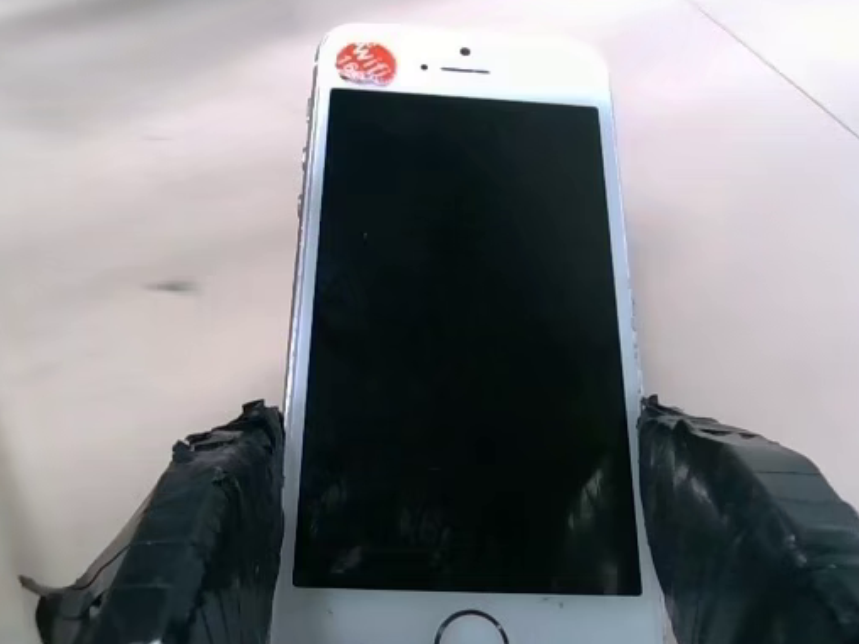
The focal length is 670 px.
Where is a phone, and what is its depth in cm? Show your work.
Pixel: (465, 359)
Edge pixels: (288, 367), (640, 372)
Size in the image = sqrt((640 - 288)^2 + (372 - 367)^2) = 352 px
True size ≈ 5.6 cm
Depth = focal length * true size / size in the image = 670 * 5.6 / 352 = 10.7 cm
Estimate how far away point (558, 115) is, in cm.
12.6
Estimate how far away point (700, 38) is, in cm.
21.0
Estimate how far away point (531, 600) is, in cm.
9.3
